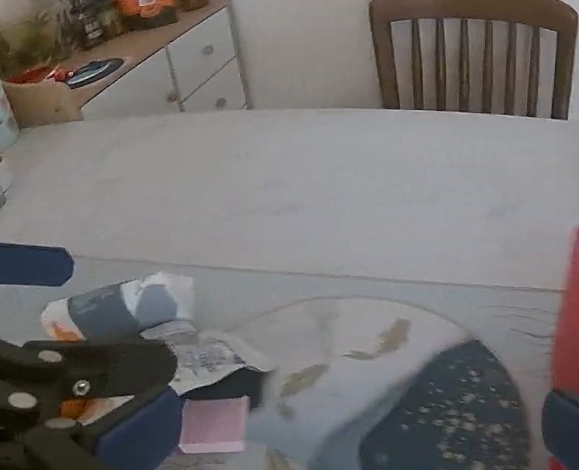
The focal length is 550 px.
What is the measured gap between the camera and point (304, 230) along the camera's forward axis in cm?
50.6

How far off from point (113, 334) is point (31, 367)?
24.5 cm

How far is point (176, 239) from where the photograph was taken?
532 mm

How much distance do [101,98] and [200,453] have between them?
0.747 metres

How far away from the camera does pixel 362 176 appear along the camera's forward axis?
1.842 ft

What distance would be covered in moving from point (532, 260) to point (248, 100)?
117.3 cm

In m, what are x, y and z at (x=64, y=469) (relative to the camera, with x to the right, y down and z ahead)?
(-0.033, 0.033, 0.071)

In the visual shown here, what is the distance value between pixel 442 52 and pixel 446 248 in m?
0.873

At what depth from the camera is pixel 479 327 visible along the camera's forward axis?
0.375 metres

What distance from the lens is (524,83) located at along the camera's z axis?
3.660 feet

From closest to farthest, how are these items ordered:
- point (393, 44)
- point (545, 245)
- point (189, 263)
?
point (545, 245)
point (189, 263)
point (393, 44)

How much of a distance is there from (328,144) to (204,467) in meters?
0.402

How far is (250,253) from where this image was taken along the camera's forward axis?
49.3cm

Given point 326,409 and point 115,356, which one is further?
point 326,409

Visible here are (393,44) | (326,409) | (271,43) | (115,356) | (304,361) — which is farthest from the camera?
(271,43)

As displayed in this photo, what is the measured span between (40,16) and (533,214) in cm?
104.0

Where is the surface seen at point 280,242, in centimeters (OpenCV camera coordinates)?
(-0.8, 0.6, 49.8)

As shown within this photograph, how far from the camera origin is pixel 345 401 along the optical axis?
1.142ft

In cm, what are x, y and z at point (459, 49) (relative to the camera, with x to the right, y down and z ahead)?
(37.3, -42.4, 116.7)

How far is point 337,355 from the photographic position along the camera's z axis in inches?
15.00

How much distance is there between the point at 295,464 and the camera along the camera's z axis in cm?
31.7

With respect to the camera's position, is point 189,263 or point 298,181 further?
point 298,181

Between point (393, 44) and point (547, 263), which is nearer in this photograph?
point (547, 263)
